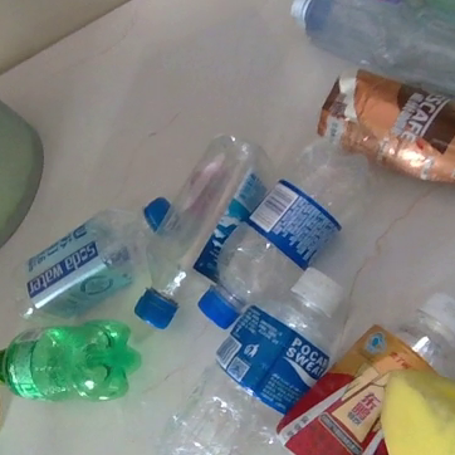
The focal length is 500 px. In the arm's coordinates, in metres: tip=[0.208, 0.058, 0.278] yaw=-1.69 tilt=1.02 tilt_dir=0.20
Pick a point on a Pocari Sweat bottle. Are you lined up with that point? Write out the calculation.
Pocari Sweat bottle: pixel (321, 191)
Spot straight below the gripper: (373, 443)
Offset right in the picture ≈ -0.010 m
Offset up in the picture ≈ 0.158 m
Picture right, in the arm's axes = (cos(yaw), sin(yaw)) = (cos(-1.69), sin(-1.69)) = (-0.119, -0.993)
Picture up, in the arm's axes = (-sin(yaw), cos(yaw)) = (0.993, -0.119)
Move = offset right × picture right + offset up × picture up = -0.010 × (-0.119, -0.993) + 0.158 × (0.993, -0.119) = (0.158, -0.009) m
Target = tip + move = (0.208, 0.058) + (0.158, -0.009) = (0.366, 0.049) m
Length of the move = √(0.158² + (-0.009)²) = 0.158 m
Lined up (within 0.02 m)? 0.158 ≥ 0.02, so no
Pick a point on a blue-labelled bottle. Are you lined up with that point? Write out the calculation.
Blue-labelled bottle: pixel (94, 260)
Spot straight below the gripper: (373, 443)
Offset right in the picture ≈ -0.199 m
Offset up in the picture ≈ 0.142 m
Picture right, in the arm's axes = (cos(yaw), sin(yaw)) = (cos(-1.69), sin(-1.69)) = (-0.119, -0.993)
Picture up, in the arm's axes = (-sin(yaw), cos(yaw)) = (0.993, -0.119)
Move = offset right × picture right + offset up × picture up = -0.199 × (-0.119, -0.993) + 0.142 × (0.993, -0.119) = (0.165, 0.181) m
Target = tip + move = (0.208, 0.058) + (0.165, 0.181) = (0.373, 0.239) m
Length of the move = √(0.165² + 0.181²) = 0.245 m
Lined up (within 0.02 m)? 0.245 ≥ 0.02, so no
